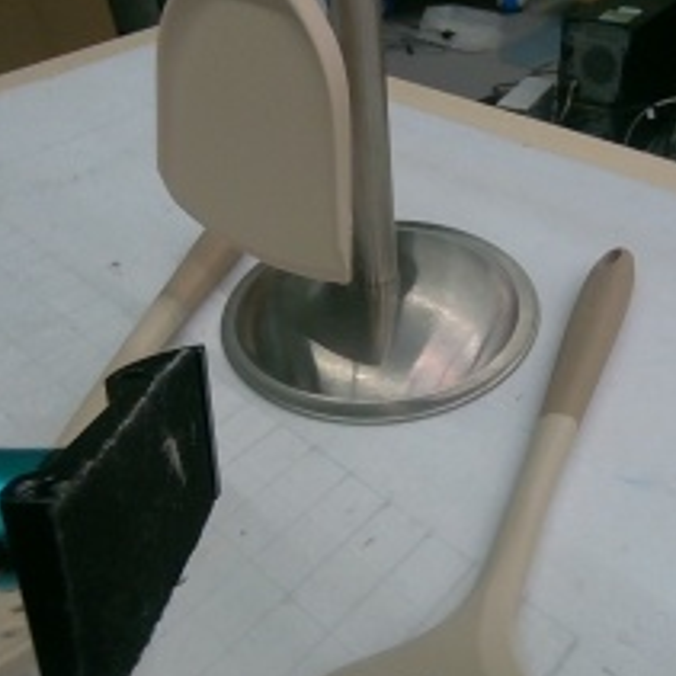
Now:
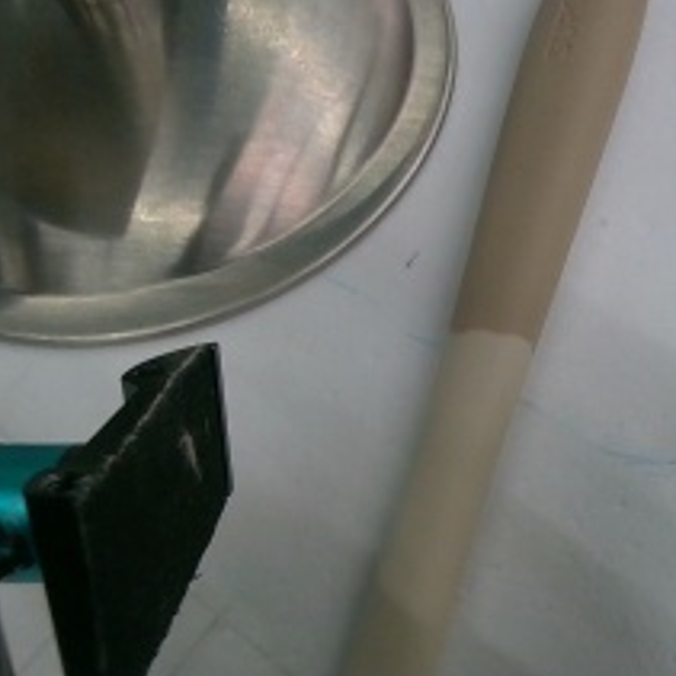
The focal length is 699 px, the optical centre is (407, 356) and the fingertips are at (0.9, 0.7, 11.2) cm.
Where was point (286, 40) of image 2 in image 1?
[451, 306]
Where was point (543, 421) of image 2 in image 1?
[585, 465]
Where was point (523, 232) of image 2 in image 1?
[572, 377]
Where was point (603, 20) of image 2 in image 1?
[609, 296]
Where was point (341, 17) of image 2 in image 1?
[479, 296]
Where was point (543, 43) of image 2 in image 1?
[582, 307]
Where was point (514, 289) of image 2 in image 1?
[568, 399]
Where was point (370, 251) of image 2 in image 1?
[499, 392]
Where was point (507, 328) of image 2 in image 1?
[565, 413]
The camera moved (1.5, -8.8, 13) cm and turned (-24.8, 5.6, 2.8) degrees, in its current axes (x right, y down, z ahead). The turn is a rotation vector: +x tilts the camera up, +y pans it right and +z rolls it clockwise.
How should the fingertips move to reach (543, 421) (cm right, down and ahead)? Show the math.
Same point in image 1: (585, 465)
Lens distortion: small
With the camera's turn undone = (585, 465) rotated by (24.8, -5.6, -2.8) degrees = (515, 150)
Parallax in y = 150 - 421 = -271 px
Pixels from centre = 150 - 356 = -206 px
Depth = (focal length × move down - pixels from centre × move ahead) / parallax = (699 × (-8.8) - (-206) × 13) / (-271) = (-6151.2 - (-2678)) / (-271) = -3473.2 / (-271) = 12.8 cm
Right of the camera = (x - centre x) × depth / focal length = (543 - 407) × 12.8 / 699 = 2.5 cm
Down from the camera = (y - centre y) × depth / focal length = (421 - 356) × 12.8 / 699 = 1.2 cm
From the fingertips = (right, down, depth) - fingertips = (2.5, 1.2, 12.8) - (0.9, 0.7, 11.2) = (1.6, 0.5, 1.6) cm
Would the fingertips close on that exact spot? maybe
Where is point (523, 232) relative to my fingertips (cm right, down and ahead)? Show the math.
Same point in image 1: (572, 377)
Lens distortion: small
With the camera's turn undone = (572, 377) rotated by (24.8, -5.6, -2.8) degrees = (505, 53)
Parallax in y = 53 - 232 = -179 px
Pixels from centre = 53 - 356 = -303 px
Depth = (focal length × move down - pixels from centre × move ahead) / parallax = (699 × (-8.8) - (-303) × 13) / (-179) = (-6151.2 - (-3939)) / (-179) = -2212.2 / (-179) = 12.4 cm
Right of the camera = (x - centre x) × depth / focal length = (523 - 407) × 12.4 / 699 = 2.1 cm
Down from the camera = (y - centre y) × depth / focal length = (232 - 356) × 12.4 / 699 = -2.2 cm
From the fingertips = (right, down, depth) - fingertips = (2.1, -2.2, 12.4) - (0.9, 0.7, 11.2) = (1.2, -2.9, 1.2) cm
Would the fingertips close on that exact spot? no
